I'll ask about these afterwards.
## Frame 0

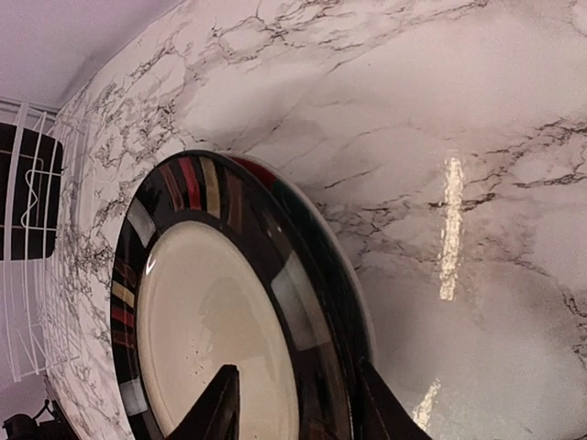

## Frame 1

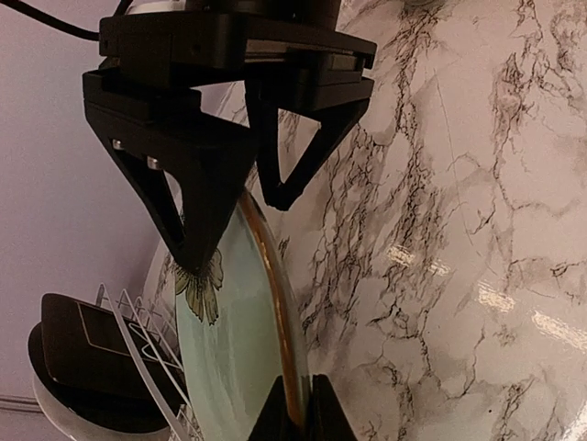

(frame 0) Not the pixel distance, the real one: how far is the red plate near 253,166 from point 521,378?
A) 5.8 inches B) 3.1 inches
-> A) 5.8 inches
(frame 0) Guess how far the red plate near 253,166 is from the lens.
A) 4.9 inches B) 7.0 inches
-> A) 4.9 inches
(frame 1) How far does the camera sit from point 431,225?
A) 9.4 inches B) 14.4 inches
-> A) 9.4 inches
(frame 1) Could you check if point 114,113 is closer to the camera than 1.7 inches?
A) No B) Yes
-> A) No
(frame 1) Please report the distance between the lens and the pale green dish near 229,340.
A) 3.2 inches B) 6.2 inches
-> B) 6.2 inches
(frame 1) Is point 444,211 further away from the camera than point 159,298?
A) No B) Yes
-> A) No
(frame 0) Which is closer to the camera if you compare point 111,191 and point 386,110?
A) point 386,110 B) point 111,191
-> A) point 386,110
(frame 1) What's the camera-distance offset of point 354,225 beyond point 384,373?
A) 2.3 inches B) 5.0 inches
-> A) 2.3 inches
